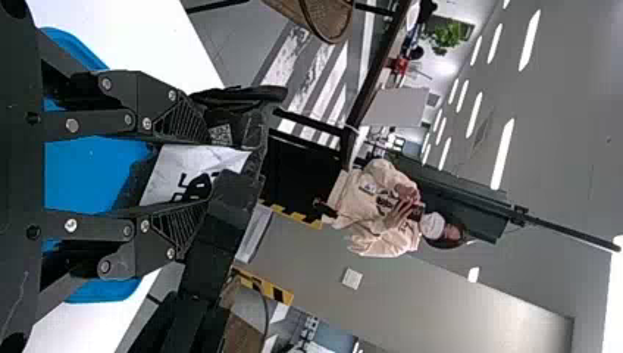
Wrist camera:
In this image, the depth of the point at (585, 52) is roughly 11.7 ft.
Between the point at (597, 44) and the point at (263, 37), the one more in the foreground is the point at (263, 37).
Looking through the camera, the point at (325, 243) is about 8.0 ft away.
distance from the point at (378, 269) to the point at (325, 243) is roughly 1.4 ft
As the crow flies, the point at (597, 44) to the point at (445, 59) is 21.8 ft.
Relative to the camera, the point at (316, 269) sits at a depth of 7.8 ft.
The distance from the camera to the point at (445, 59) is 31.6 ft.
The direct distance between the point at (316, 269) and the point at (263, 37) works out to 5.7 ft.
